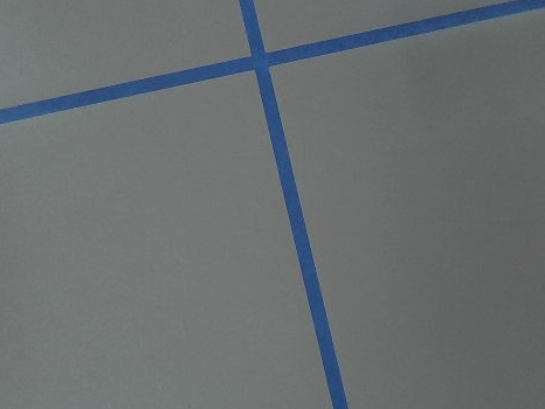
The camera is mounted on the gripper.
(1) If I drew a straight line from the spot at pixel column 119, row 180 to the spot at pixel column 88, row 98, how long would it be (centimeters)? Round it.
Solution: 6
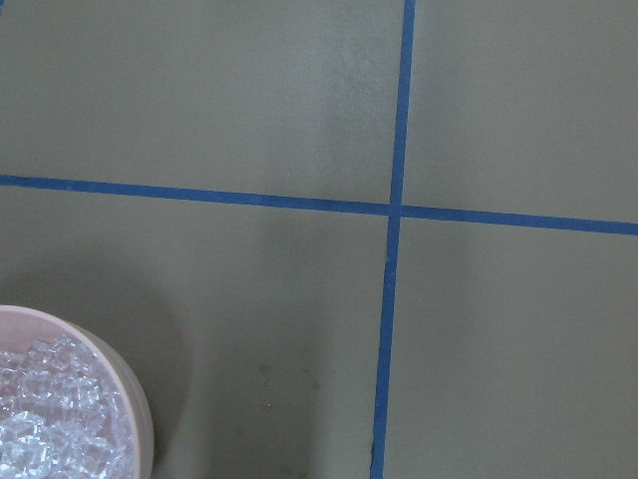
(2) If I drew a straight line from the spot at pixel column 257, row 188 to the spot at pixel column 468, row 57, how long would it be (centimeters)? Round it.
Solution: 22
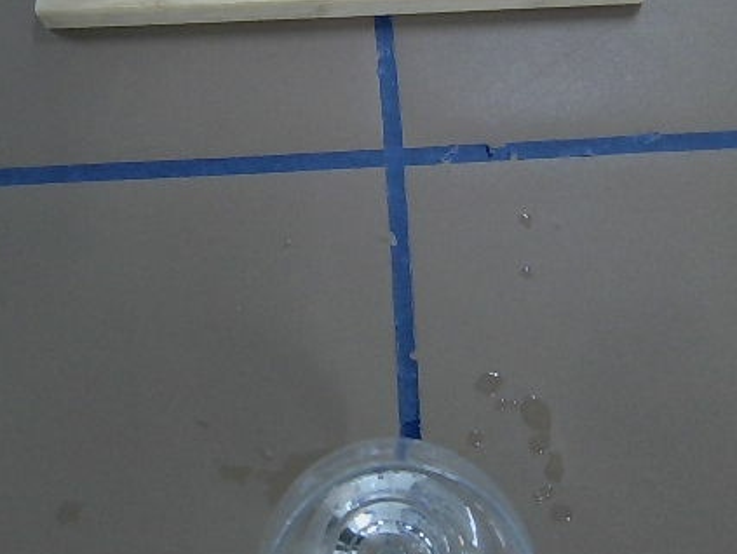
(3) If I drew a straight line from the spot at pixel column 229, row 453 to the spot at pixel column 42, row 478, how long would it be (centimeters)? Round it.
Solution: 9
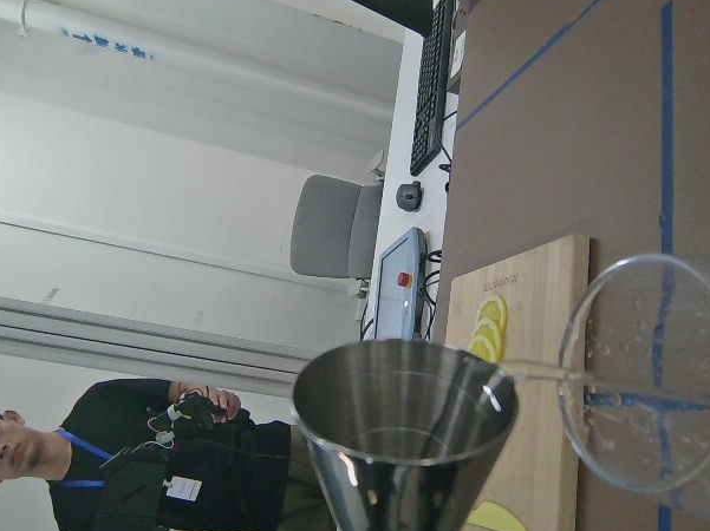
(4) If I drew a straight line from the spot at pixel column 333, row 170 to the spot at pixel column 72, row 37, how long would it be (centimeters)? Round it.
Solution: 129
